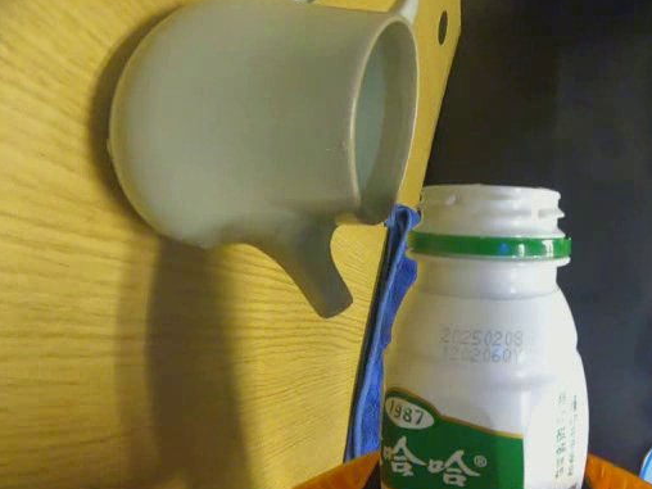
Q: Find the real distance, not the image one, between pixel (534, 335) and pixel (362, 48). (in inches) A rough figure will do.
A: A string stretched from pixel (534, 335) to pixel (362, 48) would measure 3 inches.
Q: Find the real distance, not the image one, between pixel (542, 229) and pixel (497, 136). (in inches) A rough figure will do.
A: A string stretched from pixel (542, 229) to pixel (497, 136) would measure 19 inches.
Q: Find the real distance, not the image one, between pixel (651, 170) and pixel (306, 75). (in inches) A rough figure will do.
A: A string stretched from pixel (651, 170) to pixel (306, 75) would measure 21 inches.
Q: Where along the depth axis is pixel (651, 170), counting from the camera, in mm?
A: In this image, the depth of pixel (651, 170) is roughly 391 millimetres.
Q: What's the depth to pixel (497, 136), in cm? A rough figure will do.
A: From the lens, pixel (497, 136) is about 49 centimetres away.
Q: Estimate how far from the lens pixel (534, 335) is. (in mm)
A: In camera coordinates, pixel (534, 335) has a depth of 76 millimetres.
